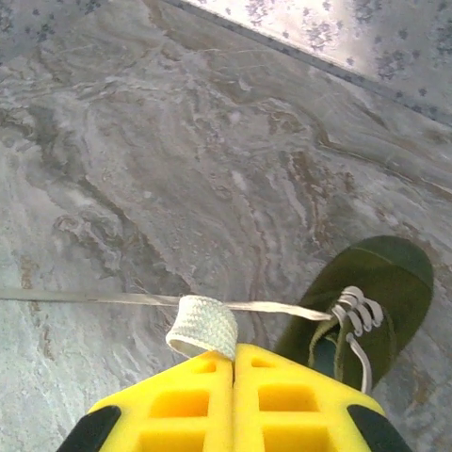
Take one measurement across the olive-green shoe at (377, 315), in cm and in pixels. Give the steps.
Physical size ≈ 9.9 cm
Edges: (314, 281), (413, 335)
Size in pixels = sqrt((413 - 314)^2 + (335 - 281)^2) = 113 px
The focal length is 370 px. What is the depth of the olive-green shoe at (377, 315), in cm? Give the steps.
Depth = focal length * physical size / size in pixels = 370 * 9.9 / 113 = 32.4 cm
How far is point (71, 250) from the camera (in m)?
0.411
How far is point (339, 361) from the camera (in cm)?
28.9
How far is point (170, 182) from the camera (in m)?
0.460
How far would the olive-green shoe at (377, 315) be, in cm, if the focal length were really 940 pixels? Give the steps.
Depth = focal length * physical size / size in pixels = 940 * 9.9 / 113 = 82.4 cm
